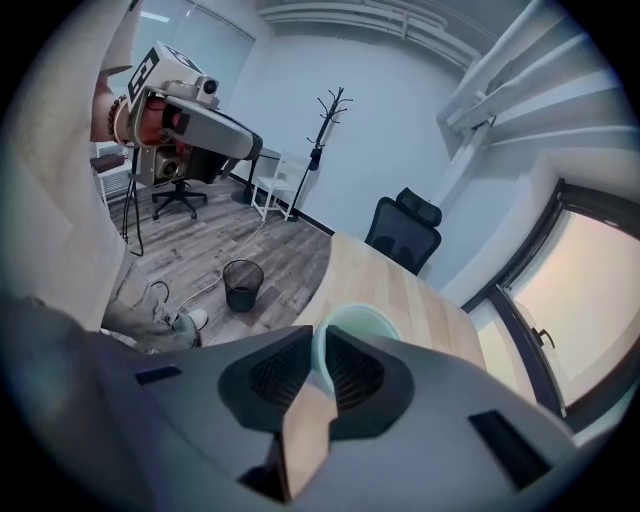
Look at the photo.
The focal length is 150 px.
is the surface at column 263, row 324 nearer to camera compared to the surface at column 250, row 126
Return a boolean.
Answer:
True
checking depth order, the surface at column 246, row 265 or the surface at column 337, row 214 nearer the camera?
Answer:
The surface at column 246, row 265.
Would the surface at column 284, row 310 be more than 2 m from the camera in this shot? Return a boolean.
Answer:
False
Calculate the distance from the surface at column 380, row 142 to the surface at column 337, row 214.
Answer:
1.05 m.
